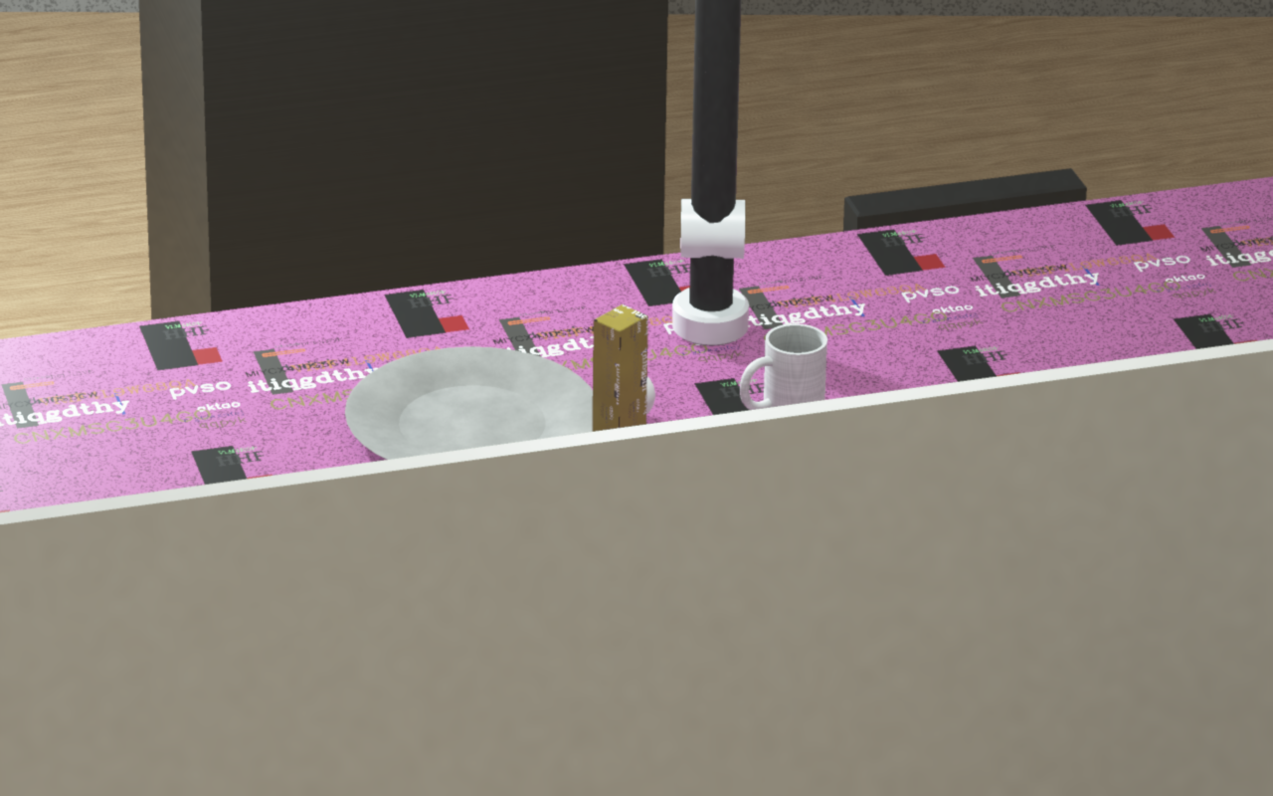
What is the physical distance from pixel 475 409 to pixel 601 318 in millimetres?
252

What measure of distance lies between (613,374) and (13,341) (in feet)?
2.358

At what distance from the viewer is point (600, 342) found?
516.2cm

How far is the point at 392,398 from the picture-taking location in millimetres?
5356

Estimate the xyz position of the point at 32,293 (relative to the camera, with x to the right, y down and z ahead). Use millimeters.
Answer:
(-887, -154, 7402)

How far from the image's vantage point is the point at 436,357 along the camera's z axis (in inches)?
213.27

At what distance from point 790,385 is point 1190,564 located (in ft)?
1.803

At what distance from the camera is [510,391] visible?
17.659ft

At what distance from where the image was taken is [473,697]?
15.709 feet

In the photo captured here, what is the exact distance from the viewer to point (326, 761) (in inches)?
188.04

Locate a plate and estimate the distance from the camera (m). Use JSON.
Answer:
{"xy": [465, 402], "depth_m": 5.361}

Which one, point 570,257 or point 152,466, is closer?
point 152,466

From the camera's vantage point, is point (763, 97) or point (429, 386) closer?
point (429, 386)

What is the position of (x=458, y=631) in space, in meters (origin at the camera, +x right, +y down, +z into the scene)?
(-0.167, 0.219, 4.745)

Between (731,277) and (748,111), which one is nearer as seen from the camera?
(731,277)

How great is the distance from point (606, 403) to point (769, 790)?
0.481 meters

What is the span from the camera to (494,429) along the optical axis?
531.4 cm

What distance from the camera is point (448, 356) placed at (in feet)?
17.782
